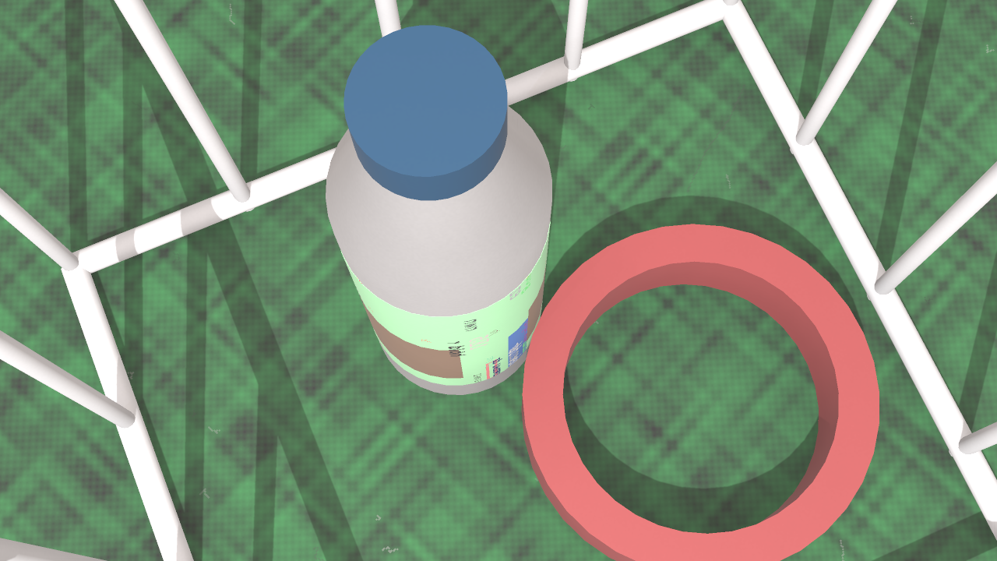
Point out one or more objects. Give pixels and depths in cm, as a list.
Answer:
- bottle (442, 209): 25.3 cm

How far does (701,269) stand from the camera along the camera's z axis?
0.375m

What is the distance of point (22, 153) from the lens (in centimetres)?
40.5

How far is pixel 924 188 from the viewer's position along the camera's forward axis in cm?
39.9

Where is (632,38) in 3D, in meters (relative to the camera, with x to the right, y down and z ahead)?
(0.042, -0.075, 0.404)

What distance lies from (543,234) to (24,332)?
7.35 inches

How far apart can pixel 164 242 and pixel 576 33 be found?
138 millimetres

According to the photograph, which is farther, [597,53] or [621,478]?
[597,53]

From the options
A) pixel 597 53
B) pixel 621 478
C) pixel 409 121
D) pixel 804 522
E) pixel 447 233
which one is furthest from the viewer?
pixel 597 53

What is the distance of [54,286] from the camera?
0.393m

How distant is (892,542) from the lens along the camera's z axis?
1.216ft

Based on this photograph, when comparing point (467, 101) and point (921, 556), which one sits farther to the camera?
point (921, 556)

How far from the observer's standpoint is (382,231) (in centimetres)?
26.3

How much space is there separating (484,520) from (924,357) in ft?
0.444

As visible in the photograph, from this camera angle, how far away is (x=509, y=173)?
0.260 meters

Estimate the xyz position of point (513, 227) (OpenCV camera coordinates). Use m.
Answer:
(0.003, -0.011, 0.269)

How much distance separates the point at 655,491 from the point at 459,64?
0.177 meters

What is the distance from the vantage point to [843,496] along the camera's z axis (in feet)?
1.149
